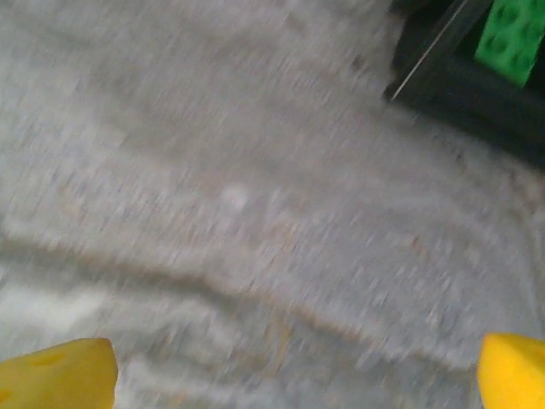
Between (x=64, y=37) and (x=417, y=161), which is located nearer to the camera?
(x=64, y=37)

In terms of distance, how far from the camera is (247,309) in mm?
189

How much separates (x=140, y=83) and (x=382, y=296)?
0.142m

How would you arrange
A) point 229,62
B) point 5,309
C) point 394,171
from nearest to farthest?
point 5,309, point 229,62, point 394,171

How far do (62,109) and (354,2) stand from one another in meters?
0.136

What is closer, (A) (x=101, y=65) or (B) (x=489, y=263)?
(A) (x=101, y=65)

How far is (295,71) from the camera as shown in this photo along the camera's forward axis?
0.195 meters

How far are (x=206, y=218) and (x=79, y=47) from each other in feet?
0.270

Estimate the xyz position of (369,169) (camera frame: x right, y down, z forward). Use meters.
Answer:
(0.046, -0.016, 0.205)

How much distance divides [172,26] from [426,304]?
0.171m

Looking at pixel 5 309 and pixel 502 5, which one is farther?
pixel 502 5

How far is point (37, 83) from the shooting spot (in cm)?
16.7

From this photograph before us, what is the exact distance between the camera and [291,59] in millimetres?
194

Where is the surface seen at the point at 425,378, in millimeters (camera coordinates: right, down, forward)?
(75, 85, 214)

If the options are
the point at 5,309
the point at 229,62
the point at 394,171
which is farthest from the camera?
the point at 394,171

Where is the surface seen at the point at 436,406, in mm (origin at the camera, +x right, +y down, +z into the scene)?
(81, 99, 216)

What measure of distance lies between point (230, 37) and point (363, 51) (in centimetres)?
6.3

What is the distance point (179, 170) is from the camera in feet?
0.594

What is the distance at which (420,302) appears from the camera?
0.213 m

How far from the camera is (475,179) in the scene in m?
0.222

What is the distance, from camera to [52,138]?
0.168 metres

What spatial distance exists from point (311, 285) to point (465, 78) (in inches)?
4.19

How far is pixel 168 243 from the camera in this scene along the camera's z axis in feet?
0.591
